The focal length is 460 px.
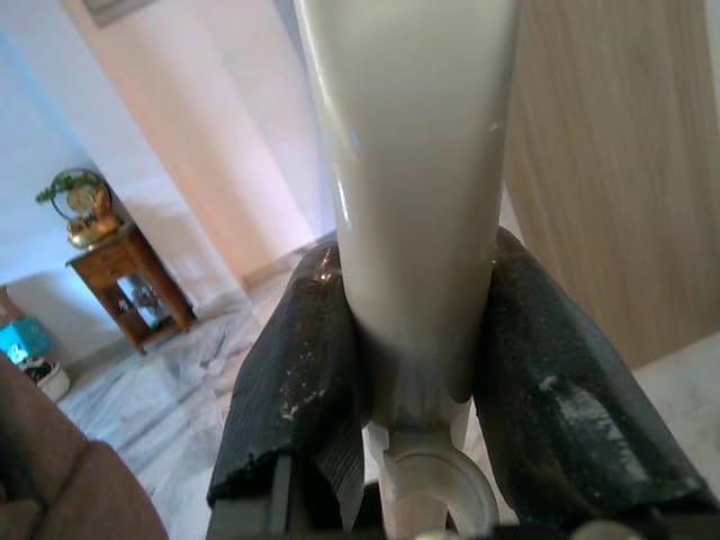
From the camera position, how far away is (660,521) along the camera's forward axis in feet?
0.24

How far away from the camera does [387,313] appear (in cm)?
6.5

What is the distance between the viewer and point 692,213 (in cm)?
103.7

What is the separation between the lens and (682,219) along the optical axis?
1041 mm

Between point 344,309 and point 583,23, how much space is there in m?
1.00

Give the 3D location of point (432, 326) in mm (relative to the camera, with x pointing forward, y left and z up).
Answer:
(64, -10, -8)

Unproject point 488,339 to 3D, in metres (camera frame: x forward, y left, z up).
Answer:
(0.065, -0.018, -0.010)

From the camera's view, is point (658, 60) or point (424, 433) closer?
point (424, 433)

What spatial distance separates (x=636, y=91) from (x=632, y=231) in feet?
1.00

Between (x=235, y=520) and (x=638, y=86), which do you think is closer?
(x=235, y=520)

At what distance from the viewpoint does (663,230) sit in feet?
3.43

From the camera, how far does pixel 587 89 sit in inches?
35.16

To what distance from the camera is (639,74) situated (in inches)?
35.32

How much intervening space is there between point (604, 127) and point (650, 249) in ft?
1.09

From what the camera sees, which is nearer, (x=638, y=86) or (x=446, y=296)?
(x=446, y=296)

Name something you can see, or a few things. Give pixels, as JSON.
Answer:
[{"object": "broom handle", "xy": [410, 145]}]

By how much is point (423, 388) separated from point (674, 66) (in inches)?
43.67

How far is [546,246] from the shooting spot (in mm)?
1022
